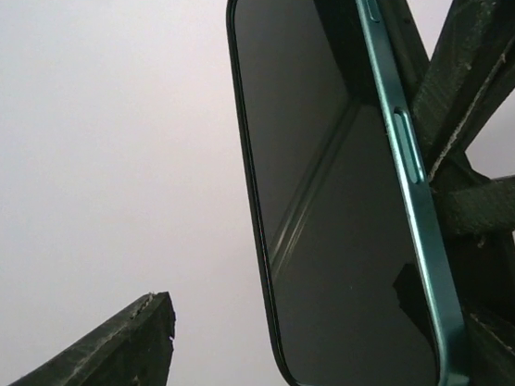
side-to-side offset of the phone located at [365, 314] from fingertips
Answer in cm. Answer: Close to 1.8 cm right.
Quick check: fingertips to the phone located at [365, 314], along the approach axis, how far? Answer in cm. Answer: Roughly 1.4 cm ahead of the tips.
